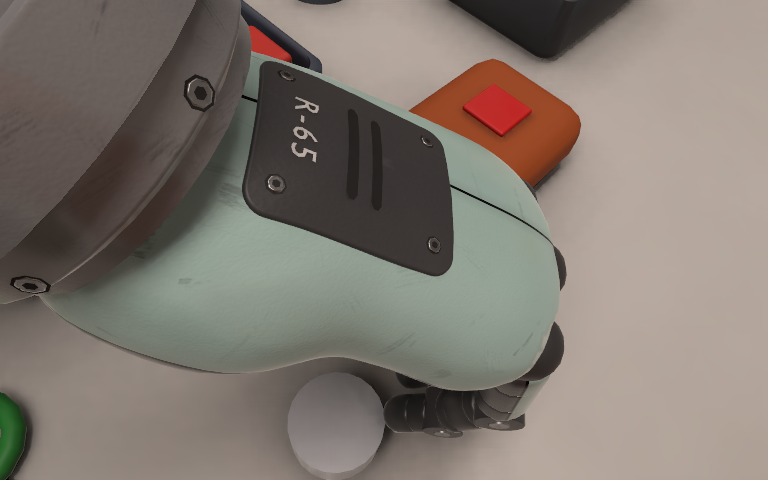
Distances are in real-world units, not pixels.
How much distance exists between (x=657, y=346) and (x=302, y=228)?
0.723 feet

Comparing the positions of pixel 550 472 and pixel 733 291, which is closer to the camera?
pixel 550 472

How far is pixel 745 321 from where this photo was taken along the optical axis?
9.91 inches

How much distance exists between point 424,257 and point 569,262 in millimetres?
191

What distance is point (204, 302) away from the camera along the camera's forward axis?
0.072m

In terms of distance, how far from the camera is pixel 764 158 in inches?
12.28

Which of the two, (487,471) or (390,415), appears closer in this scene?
(390,415)

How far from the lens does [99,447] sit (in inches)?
7.81

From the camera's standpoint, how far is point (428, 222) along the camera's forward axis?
93mm

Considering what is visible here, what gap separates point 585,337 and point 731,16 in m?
0.308

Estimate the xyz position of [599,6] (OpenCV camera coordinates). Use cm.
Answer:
(14.1, -15.3, 33.9)

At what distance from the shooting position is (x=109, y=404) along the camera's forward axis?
0.678ft

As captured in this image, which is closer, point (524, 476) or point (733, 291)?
point (524, 476)

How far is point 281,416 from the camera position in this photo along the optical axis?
0.689 ft

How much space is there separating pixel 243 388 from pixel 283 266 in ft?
0.512

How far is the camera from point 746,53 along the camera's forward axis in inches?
14.39

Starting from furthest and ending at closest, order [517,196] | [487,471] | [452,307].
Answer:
[487,471], [517,196], [452,307]

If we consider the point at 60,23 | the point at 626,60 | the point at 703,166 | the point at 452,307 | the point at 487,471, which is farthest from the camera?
the point at 626,60

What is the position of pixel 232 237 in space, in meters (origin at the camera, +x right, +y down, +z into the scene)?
(-0.021, 0.000, 0.073)

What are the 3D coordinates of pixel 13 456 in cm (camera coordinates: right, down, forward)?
(-13.5, 7.9, 18.9)

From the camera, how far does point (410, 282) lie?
8.9 centimetres

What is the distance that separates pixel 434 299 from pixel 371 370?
0.458ft

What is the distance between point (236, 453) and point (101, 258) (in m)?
0.161
